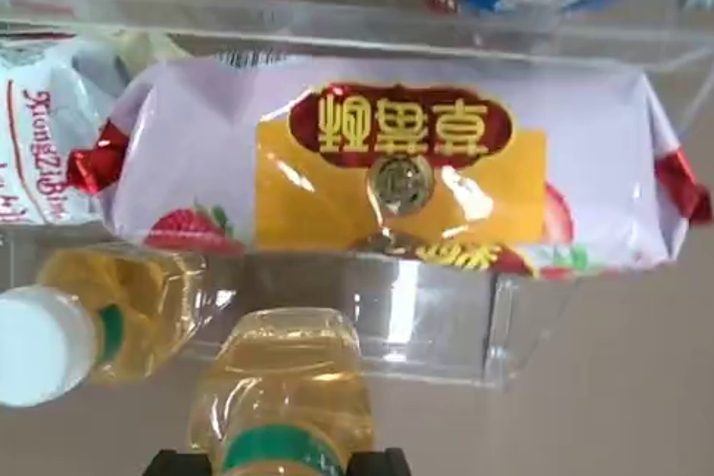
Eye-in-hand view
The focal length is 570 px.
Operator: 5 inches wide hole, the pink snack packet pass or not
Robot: yes
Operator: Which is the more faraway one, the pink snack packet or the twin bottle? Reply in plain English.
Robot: It would be the twin bottle.
